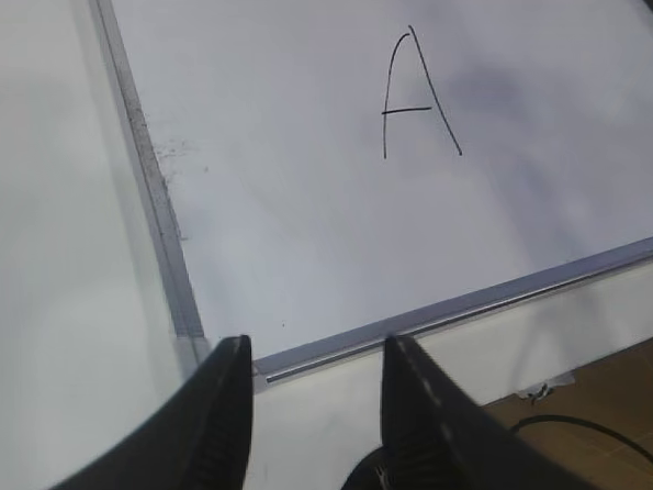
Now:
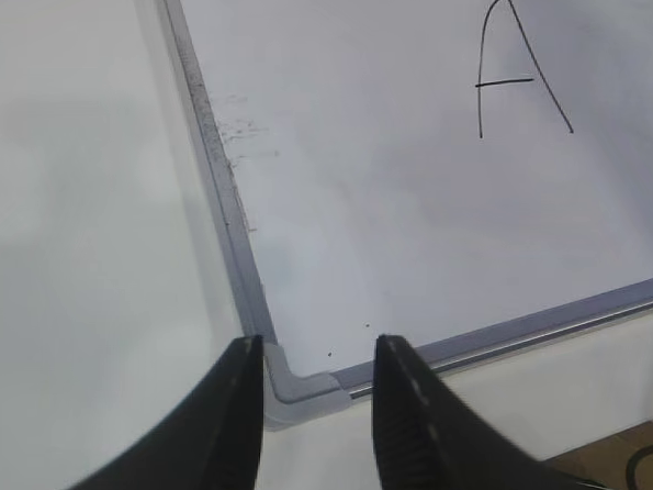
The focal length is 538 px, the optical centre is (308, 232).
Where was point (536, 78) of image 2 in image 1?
[433, 107]
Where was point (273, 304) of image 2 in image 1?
[203, 304]
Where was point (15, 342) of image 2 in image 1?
out of view
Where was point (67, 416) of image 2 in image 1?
[16, 406]
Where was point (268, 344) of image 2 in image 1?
[197, 338]
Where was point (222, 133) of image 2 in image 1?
[157, 152]
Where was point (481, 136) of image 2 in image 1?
[385, 157]
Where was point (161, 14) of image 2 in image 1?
[101, 40]
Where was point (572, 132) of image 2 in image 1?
[461, 154]
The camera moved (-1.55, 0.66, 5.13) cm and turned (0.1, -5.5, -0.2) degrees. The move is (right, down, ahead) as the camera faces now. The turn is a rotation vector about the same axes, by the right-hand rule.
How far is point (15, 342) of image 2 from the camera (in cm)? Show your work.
Same point in image 1: out of view, so can't triangulate
Depth by eye ≈ 29.5 cm
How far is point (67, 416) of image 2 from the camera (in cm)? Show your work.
Same point in image 1: (16, 406)
Lens distortion: small
Without the rotation = (16, 406) rotated by (-0.1, 5.5, 0.2) degrees = (79, 398)
Parallax in y = 398 - 416 = -18 px
Pixels from centre = 398 - 232 = 166 px
Depth = (focal length × move down - pixels from centre × move ahead) / parallax = (538 × 0.66 - 166 × 5.13) / (-18) = (355.08 - 851.58) / (-18) = -496.5 / (-18) = 27.6 cm
